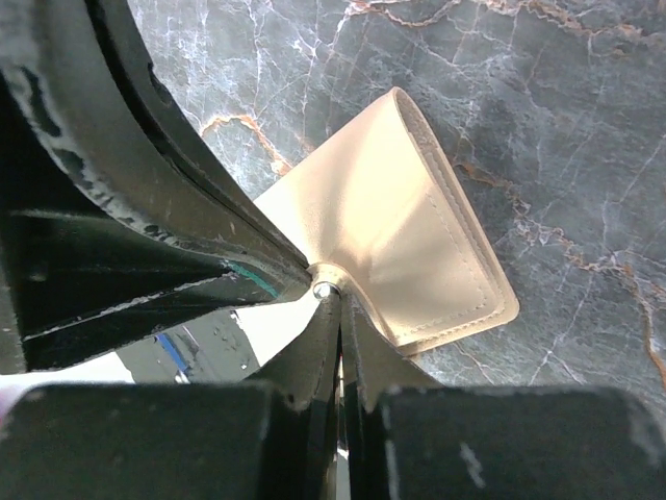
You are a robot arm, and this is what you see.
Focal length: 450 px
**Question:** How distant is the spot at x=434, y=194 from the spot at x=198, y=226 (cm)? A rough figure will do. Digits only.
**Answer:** 7

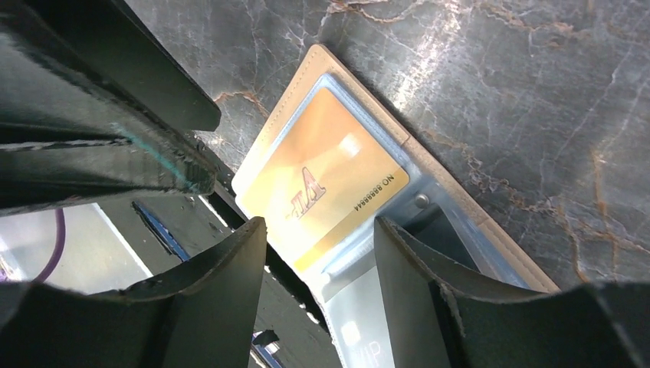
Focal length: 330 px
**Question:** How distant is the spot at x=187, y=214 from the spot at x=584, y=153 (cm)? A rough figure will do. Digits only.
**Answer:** 23

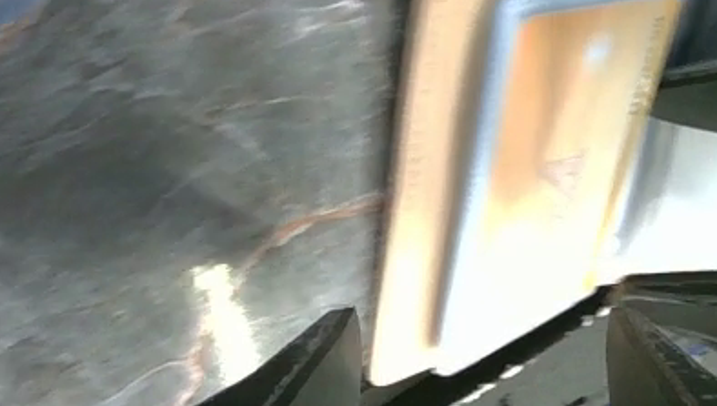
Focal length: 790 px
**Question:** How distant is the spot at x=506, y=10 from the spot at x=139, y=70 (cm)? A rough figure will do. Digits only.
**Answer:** 7

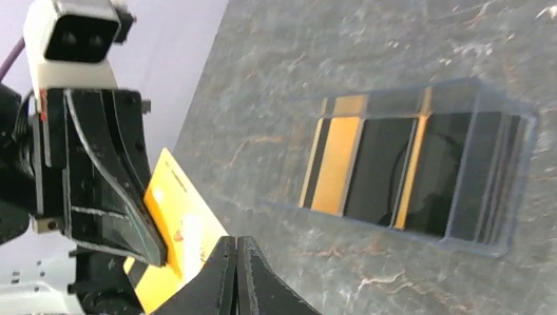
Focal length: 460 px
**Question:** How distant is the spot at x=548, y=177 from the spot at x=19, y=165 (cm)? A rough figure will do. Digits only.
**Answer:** 36

